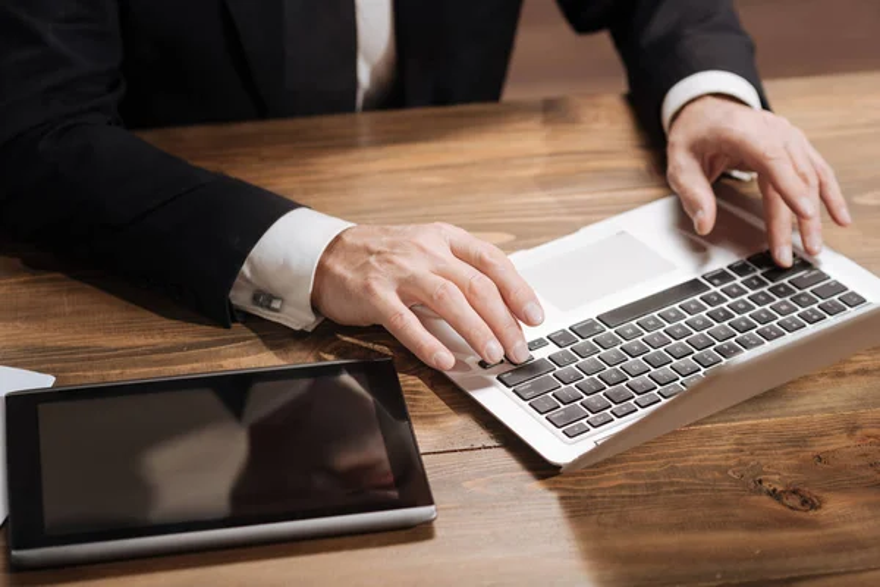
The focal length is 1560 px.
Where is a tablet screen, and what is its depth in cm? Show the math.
Pixel: (226, 452)
Opposite edges: (41, 464), (414, 440)
Size in the image = √((414 - 41)² + (464 - 440)²) = 374 px
Actual size ≈ 24.1 cm
Depth = focal length · actual size / size in the image = 1560 · 24.1 / 374 = 100.5 cm
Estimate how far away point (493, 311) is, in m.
1.10
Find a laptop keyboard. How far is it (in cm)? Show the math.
Pixel: (669, 342)
Opposite edges: (519, 398), (836, 281)
Size in the image = √((836 - 519)² + (398 - 281)²) = 338 px
Actual size ≈ 24.2 cm
Depth = focal length · actual size / size in the image = 1560 · 24.2 / 338 = 111.7 cm
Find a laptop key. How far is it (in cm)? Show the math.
Pixel: (653, 303)
Opposite edges: (602, 322), (704, 283)
Size in the image = √((704 - 602)² + (322 - 283)²) = 109 px
Actual size ≈ 8.1 cm
Depth = focal length · actual size / size in the image = 1560 · 8.1 / 109 = 115.9 cm
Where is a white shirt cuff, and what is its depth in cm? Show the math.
Pixel: (286, 269)
Opposite edges: (260, 316), (317, 212)
Size in the image = √((317 - 260)² + (316 - 212)²) = 119 px
Actual size ≈ 8.9 cm
Depth = focal length · actual size / size in the image = 1560 · 8.9 / 119 = 116.7 cm
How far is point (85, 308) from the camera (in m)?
1.17
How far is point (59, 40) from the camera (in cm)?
127.5
